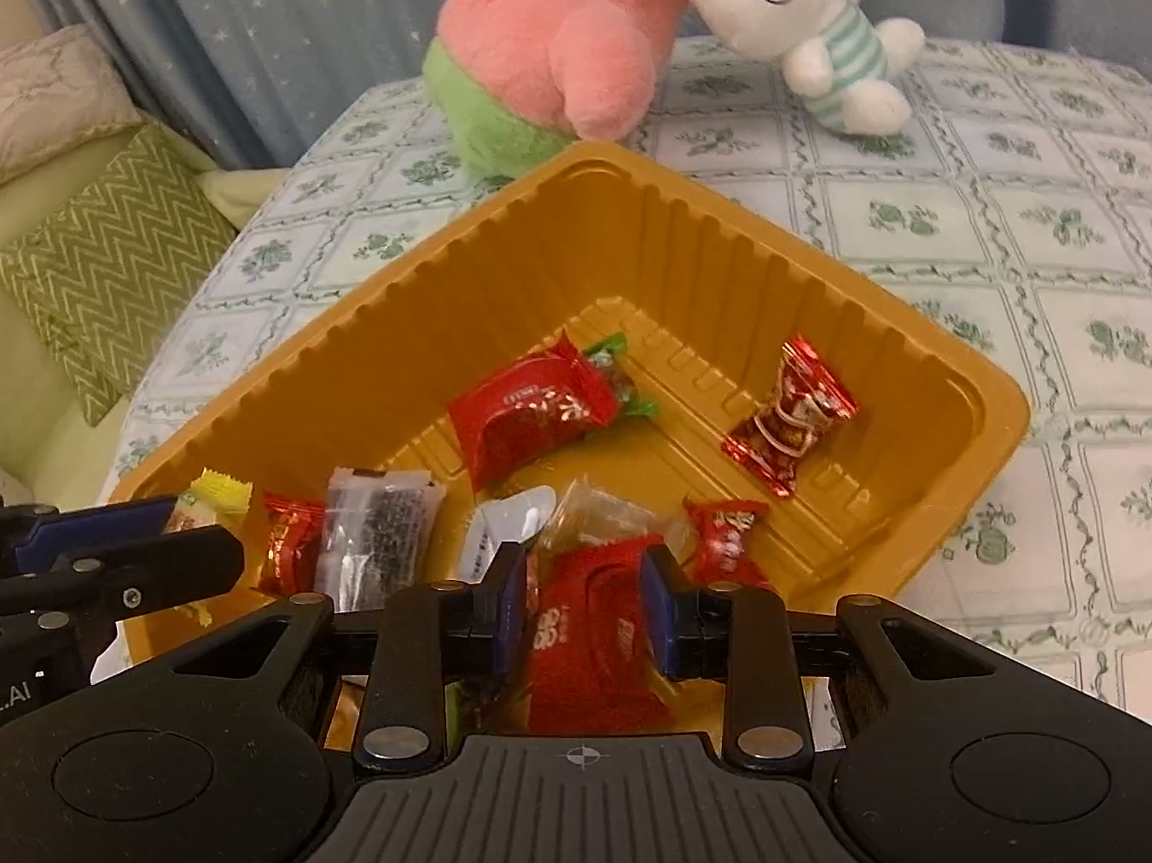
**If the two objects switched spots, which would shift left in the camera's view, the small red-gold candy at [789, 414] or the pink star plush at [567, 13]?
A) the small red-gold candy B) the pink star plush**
A

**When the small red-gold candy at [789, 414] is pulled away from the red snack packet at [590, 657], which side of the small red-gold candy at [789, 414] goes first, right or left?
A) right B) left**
A

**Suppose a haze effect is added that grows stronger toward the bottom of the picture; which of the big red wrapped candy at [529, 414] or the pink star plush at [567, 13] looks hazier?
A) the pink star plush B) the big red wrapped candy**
B

